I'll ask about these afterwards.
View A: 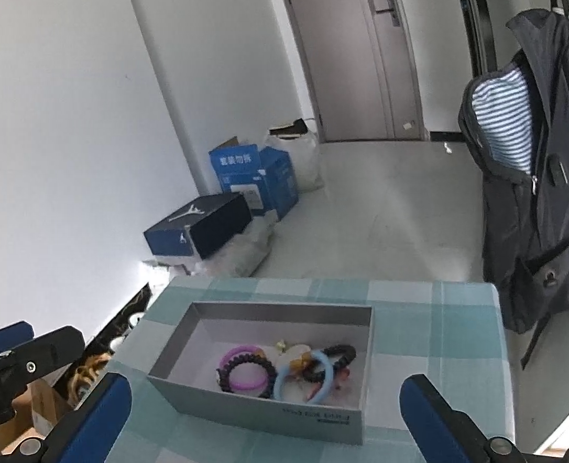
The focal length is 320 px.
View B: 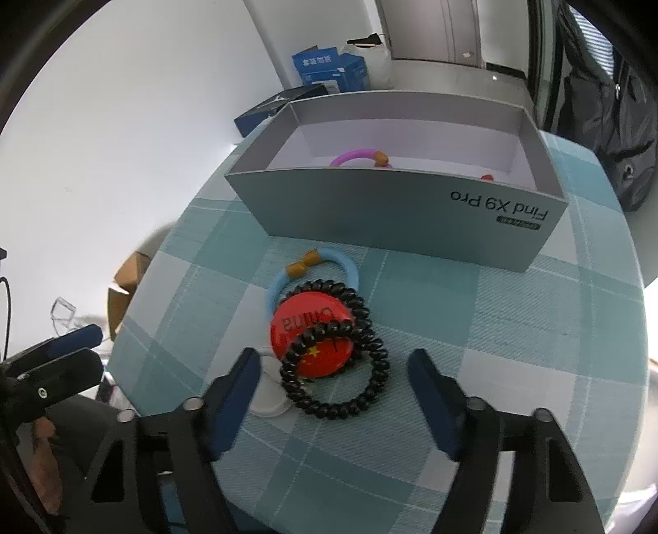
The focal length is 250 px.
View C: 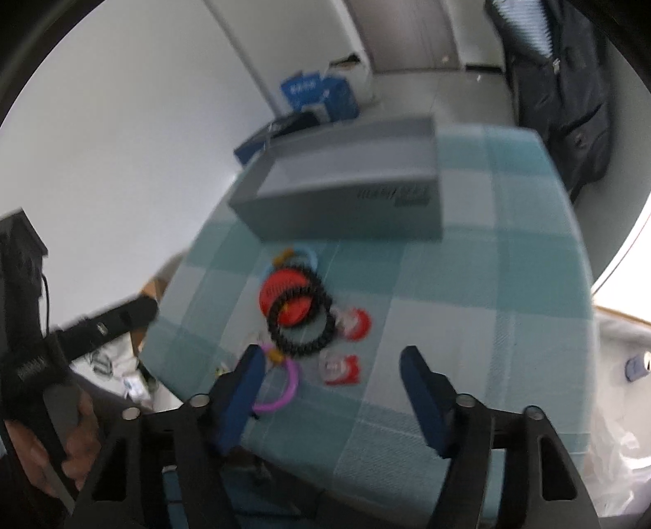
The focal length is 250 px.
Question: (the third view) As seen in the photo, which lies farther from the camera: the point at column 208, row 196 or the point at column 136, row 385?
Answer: point at column 208, row 196

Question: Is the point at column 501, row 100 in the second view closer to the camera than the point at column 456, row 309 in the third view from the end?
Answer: Nope.

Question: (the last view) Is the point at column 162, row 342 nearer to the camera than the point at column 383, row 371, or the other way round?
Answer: point at column 383, row 371

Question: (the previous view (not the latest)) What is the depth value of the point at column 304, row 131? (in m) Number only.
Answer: 0.19

